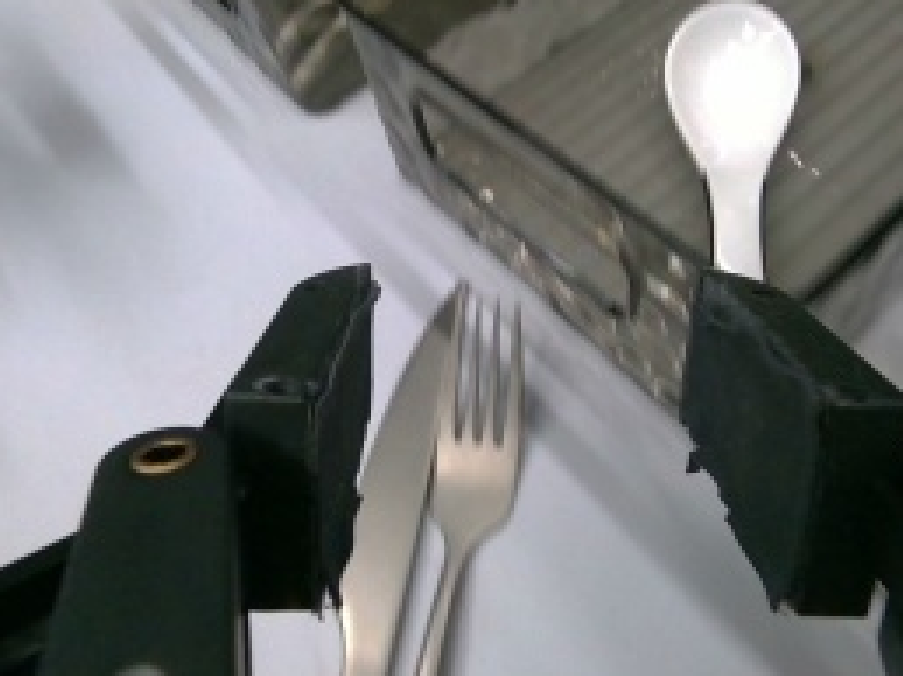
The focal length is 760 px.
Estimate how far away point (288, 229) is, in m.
0.27
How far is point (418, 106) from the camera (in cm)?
21.5
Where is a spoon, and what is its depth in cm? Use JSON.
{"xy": [729, 54], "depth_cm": 24.9}
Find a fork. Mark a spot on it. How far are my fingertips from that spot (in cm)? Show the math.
Where the fingertips would meet: at (514, 310), depth ≈ 11.2 cm
Fork: at (477, 453), depth ≈ 20.9 cm
Forward = object depth - fingertip depth = 20.9 - 11.2 = 9.7 cm
Right of the fingertips ≈ -0.2 cm
Down from the fingertips ≈ 4.5 cm
Straight-line distance = sqrt(forward^2 + right^2 + down^2) = sqrt(9.7^2 + (-0.2)^2 + 4.5^2) = 10.7 cm
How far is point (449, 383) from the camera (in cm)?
22.1
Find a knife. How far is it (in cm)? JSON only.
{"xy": [400, 460], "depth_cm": 21.0}
